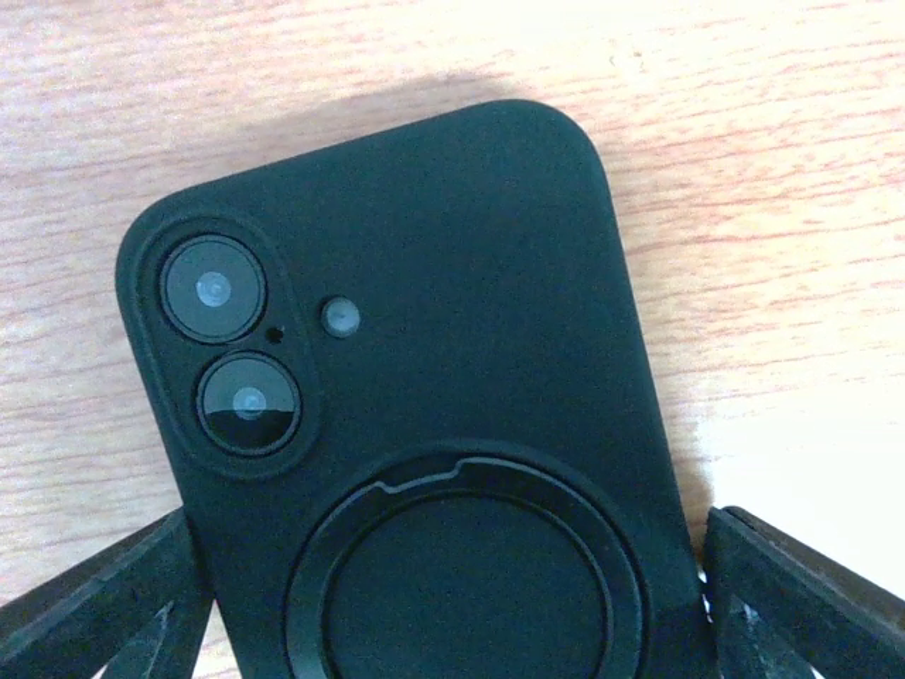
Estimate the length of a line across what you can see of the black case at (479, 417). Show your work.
Real size: about 7.2 cm
Edge pixels: (180, 487), (651, 377)
Apparent size = sqrt((651 - 180)^2 + (487 - 377)^2) = 484 px
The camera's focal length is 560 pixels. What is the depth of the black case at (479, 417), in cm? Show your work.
Depth = focal length * real size / apparent size = 560 * 7.2 / 484 = 8.3 cm
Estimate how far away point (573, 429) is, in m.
0.080
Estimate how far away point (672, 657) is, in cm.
8.5
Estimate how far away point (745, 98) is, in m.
0.087
